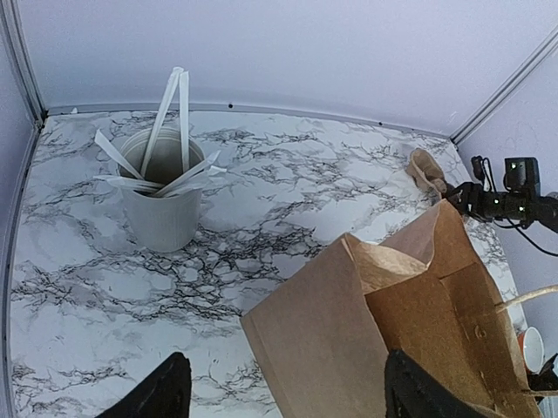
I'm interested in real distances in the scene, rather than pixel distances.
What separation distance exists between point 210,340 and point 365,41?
614 mm

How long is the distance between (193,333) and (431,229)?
0.335m

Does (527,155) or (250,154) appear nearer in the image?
(250,154)

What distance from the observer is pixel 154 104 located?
536 mm

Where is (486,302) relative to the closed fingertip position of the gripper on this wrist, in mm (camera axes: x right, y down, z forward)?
(143, 10, 77)

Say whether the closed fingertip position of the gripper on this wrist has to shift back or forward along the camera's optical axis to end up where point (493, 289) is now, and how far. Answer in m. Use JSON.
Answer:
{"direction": "forward", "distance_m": 0.073}

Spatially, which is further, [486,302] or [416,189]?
[416,189]

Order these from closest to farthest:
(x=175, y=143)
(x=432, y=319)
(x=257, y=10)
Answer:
(x=432, y=319) < (x=175, y=143) < (x=257, y=10)

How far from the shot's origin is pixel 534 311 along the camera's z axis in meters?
0.609

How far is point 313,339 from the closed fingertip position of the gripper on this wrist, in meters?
0.121

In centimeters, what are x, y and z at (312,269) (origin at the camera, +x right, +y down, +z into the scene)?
(1.9, 3.6, 19.1)

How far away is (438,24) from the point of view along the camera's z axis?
48.7 centimetres

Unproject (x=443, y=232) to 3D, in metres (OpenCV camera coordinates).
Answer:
(0.112, 0.013, 0.187)

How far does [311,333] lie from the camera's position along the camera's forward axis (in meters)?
0.206

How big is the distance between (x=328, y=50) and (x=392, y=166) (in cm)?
30.9

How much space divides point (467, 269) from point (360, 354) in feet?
0.334

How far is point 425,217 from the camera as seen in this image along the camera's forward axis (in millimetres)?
187

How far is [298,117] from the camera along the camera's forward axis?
0.642 metres

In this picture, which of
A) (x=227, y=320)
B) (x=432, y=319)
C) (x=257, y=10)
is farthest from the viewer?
(x=257, y=10)

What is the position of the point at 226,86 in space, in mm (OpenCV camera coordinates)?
(-122, -268, 570)

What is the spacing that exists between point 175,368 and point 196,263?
1.159ft

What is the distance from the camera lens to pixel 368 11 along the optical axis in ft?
1.498

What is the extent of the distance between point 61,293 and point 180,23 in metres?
0.474

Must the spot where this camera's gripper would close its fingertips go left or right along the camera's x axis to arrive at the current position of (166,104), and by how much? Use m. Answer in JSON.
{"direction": "left", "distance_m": 0.133}

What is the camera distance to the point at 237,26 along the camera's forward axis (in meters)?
0.450

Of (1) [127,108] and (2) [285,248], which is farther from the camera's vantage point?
(1) [127,108]

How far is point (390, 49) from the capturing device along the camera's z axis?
0.544 meters
